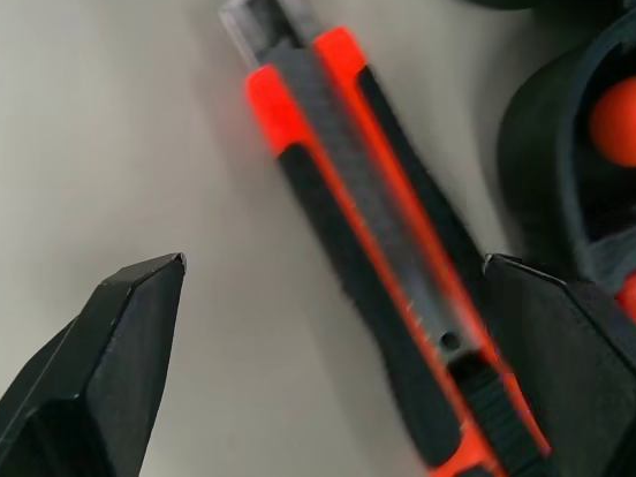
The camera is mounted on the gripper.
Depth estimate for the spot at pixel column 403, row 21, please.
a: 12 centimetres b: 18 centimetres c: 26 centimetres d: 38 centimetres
a
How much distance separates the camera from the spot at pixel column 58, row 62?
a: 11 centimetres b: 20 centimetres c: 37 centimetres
a
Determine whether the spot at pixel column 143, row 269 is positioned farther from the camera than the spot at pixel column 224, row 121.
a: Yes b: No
b
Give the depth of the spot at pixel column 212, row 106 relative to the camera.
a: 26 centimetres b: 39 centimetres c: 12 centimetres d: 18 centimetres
c
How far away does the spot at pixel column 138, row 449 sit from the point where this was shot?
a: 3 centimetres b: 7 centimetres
b
